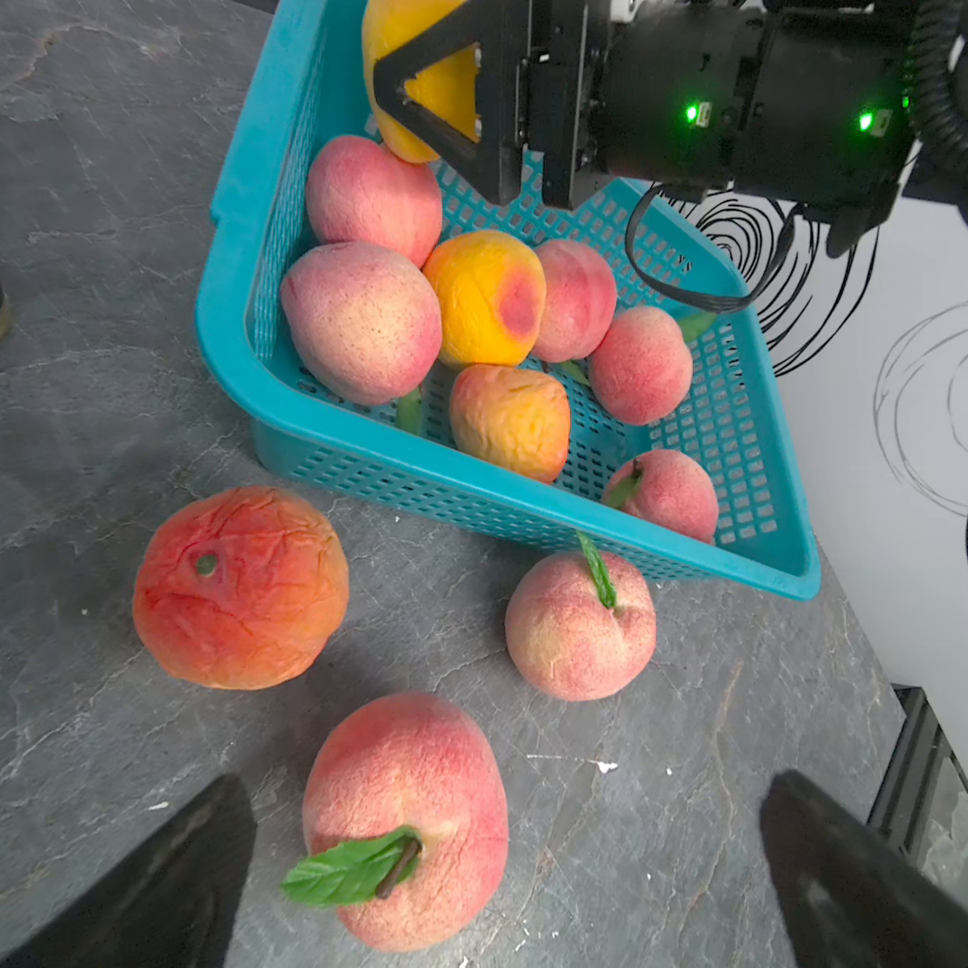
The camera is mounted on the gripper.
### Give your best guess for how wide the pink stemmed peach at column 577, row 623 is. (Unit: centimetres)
7.7 cm.

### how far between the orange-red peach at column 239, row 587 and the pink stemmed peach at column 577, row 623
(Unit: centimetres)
15.0 cm.

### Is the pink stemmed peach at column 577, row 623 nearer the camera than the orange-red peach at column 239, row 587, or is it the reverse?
The orange-red peach.

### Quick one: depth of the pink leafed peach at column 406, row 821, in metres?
0.184 m.

